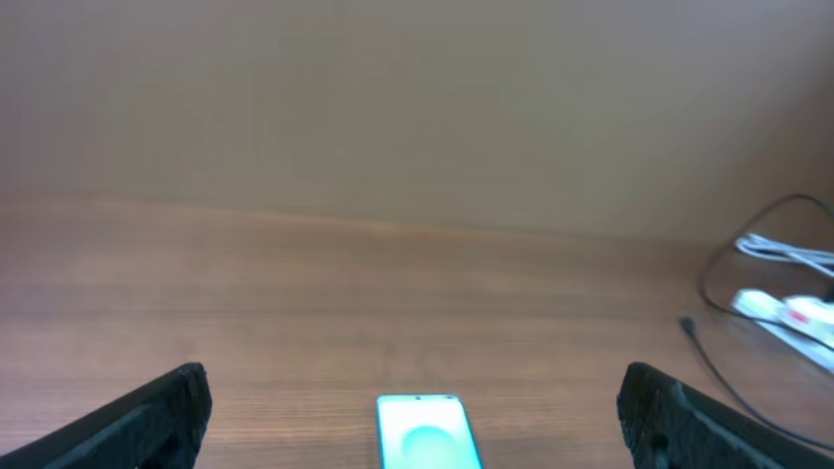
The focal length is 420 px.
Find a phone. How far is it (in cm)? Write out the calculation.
Pixel: (426, 440)
Edges: (379, 431), (471, 431)
Size in the image = 471 − 379 = 92 px
True size ≈ 6.7 cm
Depth = focal length × true size / size in the image = 420 × 6.7 / 92 = 30.6 cm
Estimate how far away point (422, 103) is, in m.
0.577
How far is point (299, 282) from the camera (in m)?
0.456
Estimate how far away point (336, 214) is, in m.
0.627
